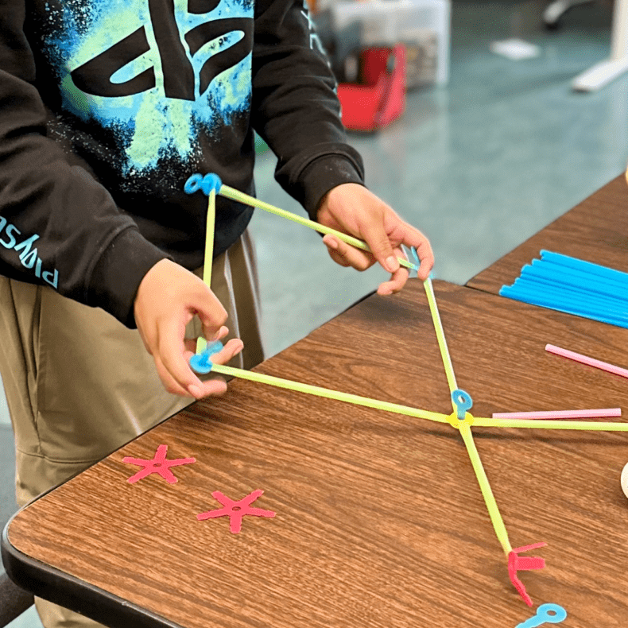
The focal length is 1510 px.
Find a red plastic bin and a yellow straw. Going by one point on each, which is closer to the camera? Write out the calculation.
Red plastic bin: at (375, 90), depth ≈ 359.2 cm
Yellow straw: at (595, 426), depth ≈ 116.6 cm
Depths: 116.6 < 359.2
Closer to the camera: yellow straw
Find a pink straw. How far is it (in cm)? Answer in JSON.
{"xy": [564, 414], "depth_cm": 119.1}
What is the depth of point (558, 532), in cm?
108.4
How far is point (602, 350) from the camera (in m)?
1.29
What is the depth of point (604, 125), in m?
3.74
